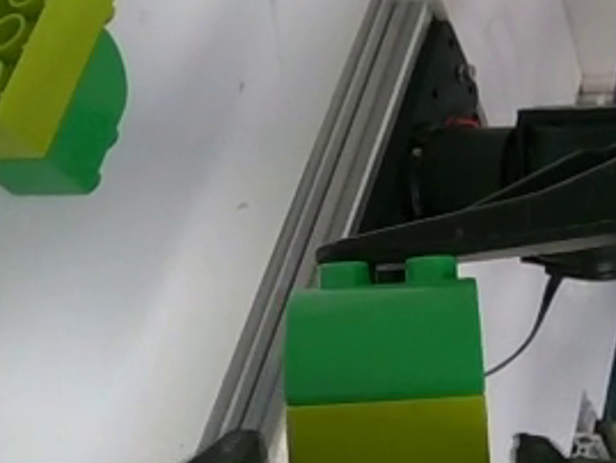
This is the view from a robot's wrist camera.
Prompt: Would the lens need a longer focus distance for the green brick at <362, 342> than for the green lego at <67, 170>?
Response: no

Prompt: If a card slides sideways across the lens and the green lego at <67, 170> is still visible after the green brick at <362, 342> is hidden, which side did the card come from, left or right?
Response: right

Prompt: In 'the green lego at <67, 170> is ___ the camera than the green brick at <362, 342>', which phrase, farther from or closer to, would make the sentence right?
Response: farther from

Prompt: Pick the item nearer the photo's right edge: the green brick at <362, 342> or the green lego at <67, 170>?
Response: the green brick

